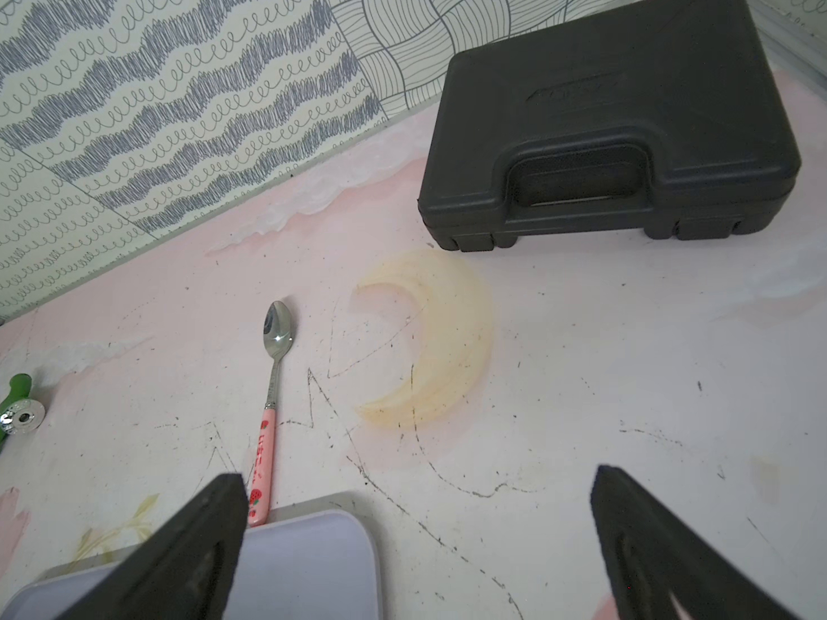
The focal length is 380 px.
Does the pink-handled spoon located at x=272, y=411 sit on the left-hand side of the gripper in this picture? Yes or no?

yes

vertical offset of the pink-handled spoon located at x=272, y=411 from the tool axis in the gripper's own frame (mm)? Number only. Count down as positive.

158

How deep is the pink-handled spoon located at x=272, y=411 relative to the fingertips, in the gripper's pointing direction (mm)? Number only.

183

